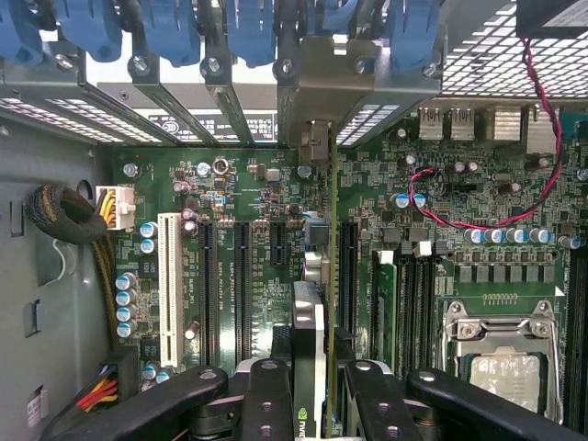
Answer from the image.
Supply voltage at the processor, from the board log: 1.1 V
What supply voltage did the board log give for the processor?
The log gave 1.1 V for the processor.

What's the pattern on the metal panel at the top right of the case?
A grid of ventilation holes

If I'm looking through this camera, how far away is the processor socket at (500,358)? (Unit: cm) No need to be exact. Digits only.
22

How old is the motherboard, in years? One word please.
Unknown

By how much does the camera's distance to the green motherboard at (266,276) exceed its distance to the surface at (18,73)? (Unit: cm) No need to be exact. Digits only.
12

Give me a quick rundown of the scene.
The camera is looking into an open computer case with a green motherboard full of slots and components. Black gripper fingers at the bottom are around a card standing edge-on to the camera. Blue plastic clips line the top, and there are cable bundles on the left.

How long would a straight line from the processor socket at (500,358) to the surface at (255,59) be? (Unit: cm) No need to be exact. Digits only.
22

